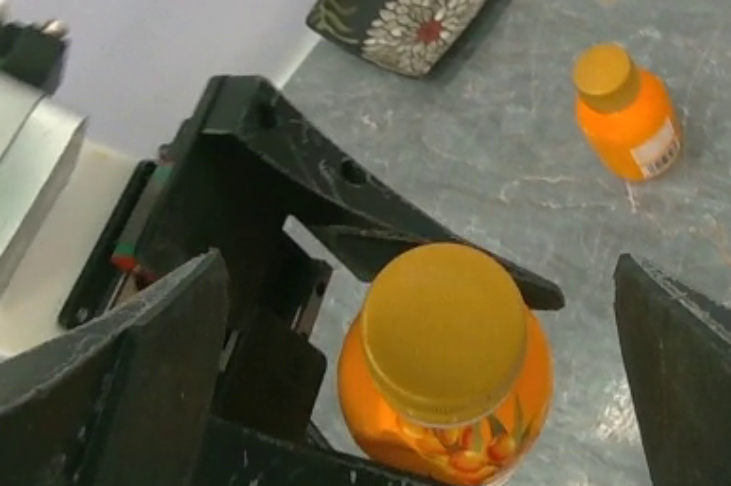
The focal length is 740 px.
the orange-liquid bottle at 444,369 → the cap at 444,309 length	1.4 centimetres
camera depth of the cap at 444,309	17.6 centimetres
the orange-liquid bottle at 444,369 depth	17.0 centimetres
